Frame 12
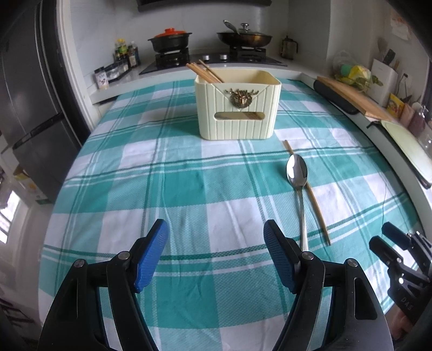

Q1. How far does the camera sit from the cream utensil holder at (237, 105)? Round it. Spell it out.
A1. Twenty-eight centimetres

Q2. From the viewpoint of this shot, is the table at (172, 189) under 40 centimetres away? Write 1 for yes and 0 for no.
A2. 1

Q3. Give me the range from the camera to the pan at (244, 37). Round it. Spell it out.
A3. Sixty-one centimetres

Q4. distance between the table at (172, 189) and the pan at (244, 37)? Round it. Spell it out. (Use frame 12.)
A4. Eighty-four centimetres

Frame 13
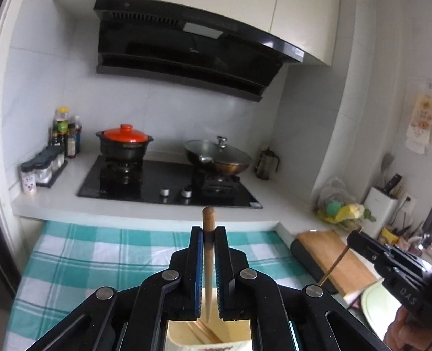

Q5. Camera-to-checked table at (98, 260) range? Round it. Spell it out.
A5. Forty-nine centimetres

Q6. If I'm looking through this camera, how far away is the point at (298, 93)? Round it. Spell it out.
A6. One hundred ten centimetres

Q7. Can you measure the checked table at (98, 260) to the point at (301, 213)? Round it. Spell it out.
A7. Eighty-seven centimetres

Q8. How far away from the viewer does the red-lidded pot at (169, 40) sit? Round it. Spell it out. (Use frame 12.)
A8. Sixty-three centimetres

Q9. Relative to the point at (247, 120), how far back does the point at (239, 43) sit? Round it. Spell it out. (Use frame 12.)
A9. Thirty-six centimetres

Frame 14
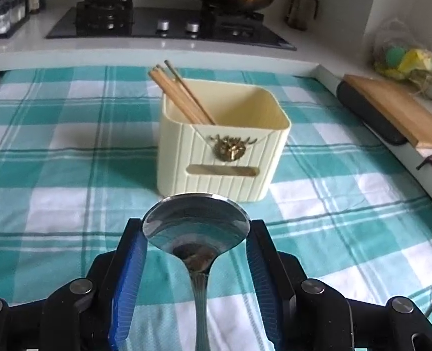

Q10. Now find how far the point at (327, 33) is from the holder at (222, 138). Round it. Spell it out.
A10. One hundred two centimetres

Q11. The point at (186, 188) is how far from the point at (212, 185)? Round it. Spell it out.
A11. Three centimetres

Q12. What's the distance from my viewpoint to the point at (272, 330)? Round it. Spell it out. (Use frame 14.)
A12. Eight centimetres

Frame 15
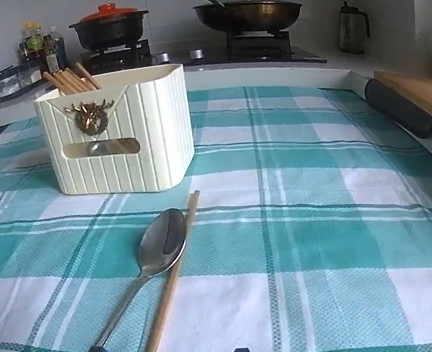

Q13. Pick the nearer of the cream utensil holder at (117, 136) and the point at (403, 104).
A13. The cream utensil holder at (117, 136)

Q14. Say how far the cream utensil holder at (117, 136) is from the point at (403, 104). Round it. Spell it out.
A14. Forty-four centimetres

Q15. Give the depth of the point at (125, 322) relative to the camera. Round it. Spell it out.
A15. Twenty-two centimetres

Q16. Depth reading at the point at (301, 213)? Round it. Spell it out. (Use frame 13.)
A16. Ninety-five centimetres

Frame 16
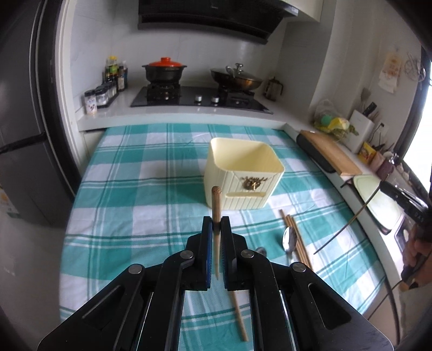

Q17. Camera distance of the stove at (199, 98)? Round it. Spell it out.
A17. Seventy-six centimetres

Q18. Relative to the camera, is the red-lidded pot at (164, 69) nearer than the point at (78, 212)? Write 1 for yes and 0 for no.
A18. 0

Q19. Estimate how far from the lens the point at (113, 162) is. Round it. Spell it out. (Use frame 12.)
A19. Thirty-two centimetres

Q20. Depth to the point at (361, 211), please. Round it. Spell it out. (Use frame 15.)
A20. Thirty-three centimetres

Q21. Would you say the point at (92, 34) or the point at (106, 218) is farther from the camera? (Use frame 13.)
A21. The point at (92, 34)

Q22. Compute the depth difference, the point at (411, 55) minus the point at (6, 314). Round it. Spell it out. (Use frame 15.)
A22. Fifty-nine centimetres

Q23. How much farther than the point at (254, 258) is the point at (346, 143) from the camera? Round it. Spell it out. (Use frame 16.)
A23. Seventy-two centimetres

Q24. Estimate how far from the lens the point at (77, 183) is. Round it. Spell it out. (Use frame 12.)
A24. Twenty-eight centimetres

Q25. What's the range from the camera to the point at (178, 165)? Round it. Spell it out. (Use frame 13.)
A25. One hundred thirteen centimetres

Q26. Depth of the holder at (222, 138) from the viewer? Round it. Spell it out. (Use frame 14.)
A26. Thirty-six centimetres

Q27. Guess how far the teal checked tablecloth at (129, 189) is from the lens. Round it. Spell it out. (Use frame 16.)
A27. Forty centimetres

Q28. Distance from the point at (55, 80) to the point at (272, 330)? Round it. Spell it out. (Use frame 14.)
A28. Seventy-one centimetres

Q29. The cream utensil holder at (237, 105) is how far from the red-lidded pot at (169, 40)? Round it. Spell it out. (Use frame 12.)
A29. Seventy-four centimetres

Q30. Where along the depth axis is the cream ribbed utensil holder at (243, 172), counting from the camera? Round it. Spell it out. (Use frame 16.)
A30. Thirty-two centimetres

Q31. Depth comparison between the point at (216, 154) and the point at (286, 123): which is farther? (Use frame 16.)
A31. The point at (286, 123)

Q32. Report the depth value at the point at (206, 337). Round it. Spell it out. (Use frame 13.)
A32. Thirty-three centimetres

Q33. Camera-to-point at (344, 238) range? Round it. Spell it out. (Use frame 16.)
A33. Thirty-seven centimetres

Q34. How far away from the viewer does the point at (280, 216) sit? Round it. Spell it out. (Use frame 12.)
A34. Twenty-three centimetres

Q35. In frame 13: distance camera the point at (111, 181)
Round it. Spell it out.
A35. Seventy-nine centimetres

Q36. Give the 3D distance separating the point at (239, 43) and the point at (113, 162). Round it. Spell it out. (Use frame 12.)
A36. Eighty-four centimetres

